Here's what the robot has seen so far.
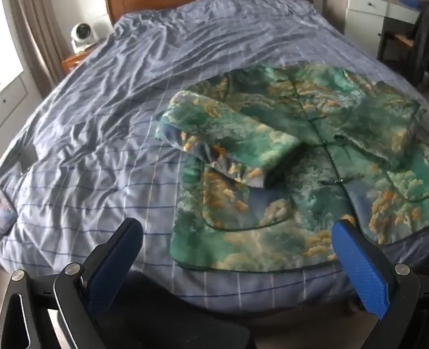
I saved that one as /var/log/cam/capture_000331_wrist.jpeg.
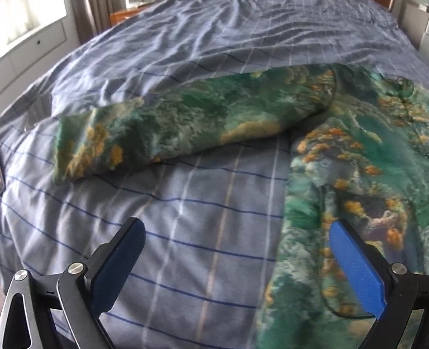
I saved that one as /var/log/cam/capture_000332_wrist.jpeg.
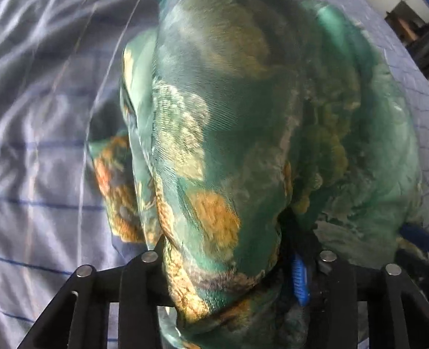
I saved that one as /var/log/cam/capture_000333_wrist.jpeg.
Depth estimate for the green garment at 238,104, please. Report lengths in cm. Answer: 6.5 centimetres
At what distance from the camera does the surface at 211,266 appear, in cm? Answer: 6.8 centimetres
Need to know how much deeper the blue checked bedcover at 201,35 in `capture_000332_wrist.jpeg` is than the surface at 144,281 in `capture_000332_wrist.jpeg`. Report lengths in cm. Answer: 39.5 centimetres
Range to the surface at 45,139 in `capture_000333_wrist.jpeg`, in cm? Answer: 15.0 centimetres
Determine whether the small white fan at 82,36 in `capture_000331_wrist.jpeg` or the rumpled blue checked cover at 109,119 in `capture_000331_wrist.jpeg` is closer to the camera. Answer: The rumpled blue checked cover
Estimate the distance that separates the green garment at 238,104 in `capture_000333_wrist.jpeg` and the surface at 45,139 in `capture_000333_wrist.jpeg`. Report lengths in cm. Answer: 17.4 centimetres
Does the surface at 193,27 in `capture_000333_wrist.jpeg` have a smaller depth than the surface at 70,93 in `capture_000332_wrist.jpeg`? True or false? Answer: True
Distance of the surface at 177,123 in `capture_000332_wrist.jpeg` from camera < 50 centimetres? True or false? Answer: True
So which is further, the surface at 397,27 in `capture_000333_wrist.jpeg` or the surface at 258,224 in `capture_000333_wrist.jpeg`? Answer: The surface at 397,27 in `capture_000333_wrist.jpeg`
